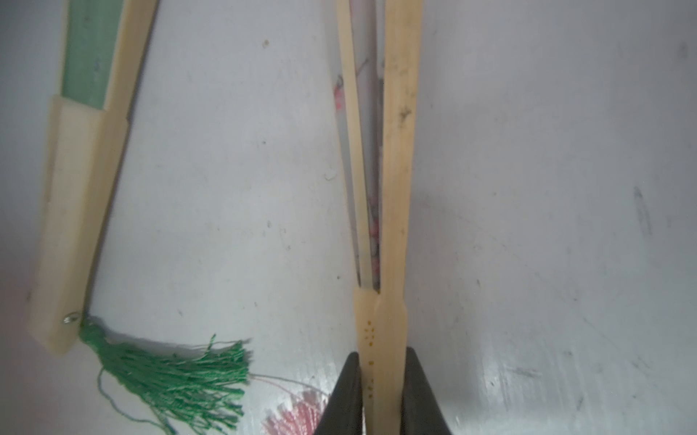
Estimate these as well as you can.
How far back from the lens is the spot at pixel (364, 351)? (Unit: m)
Around 0.077 metres.

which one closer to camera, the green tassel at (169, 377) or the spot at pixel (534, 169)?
Looks like the spot at pixel (534, 169).

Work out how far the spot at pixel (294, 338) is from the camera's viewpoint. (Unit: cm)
That's 10.3 centimetres.

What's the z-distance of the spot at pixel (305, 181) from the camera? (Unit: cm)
10.1 centimetres from the camera.

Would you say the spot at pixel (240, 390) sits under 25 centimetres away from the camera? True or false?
true

